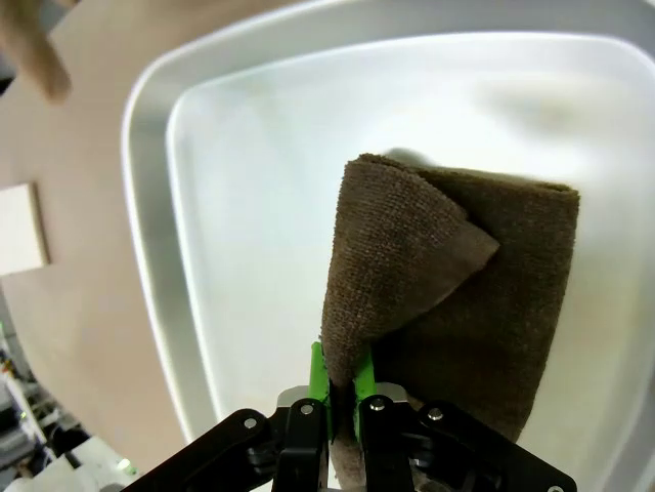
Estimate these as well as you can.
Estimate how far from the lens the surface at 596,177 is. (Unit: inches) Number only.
4.4
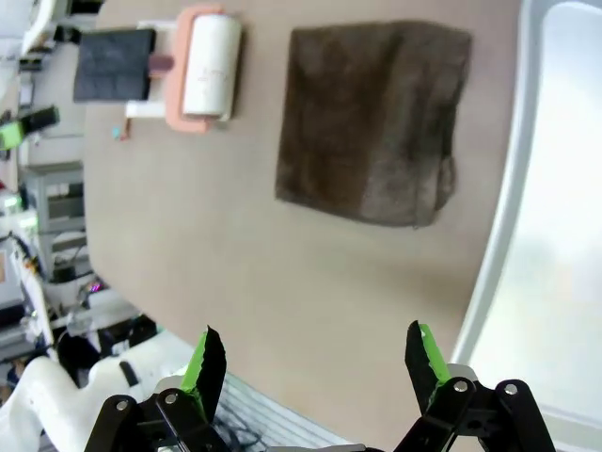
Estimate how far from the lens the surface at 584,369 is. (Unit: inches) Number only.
7.5
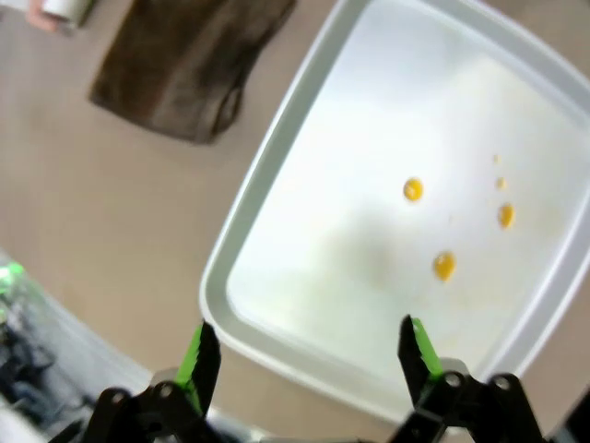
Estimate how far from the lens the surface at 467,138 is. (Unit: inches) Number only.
9.5
